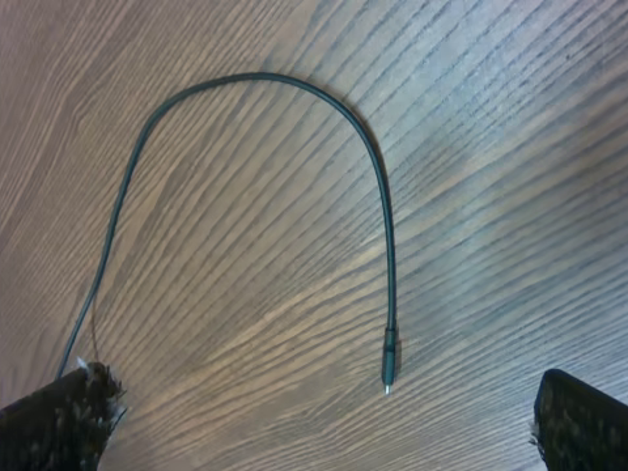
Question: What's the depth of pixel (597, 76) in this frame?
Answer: Approximately 18.0 cm

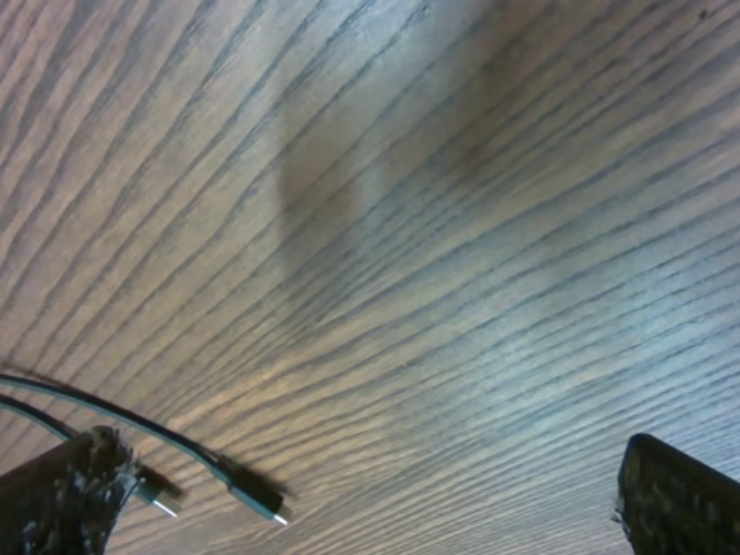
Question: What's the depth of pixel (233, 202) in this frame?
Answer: Approximately 16.0 cm

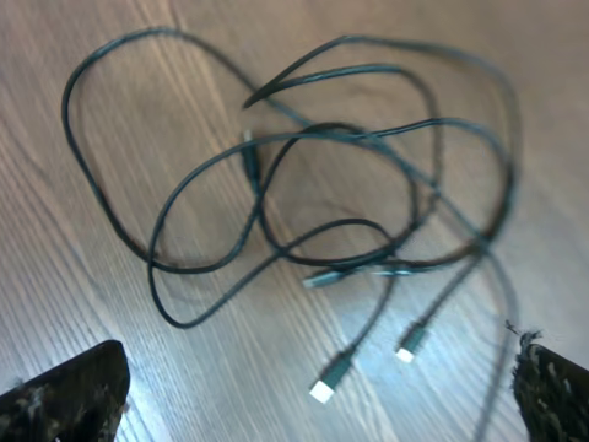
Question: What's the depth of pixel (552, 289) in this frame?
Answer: Approximately 31.4 cm

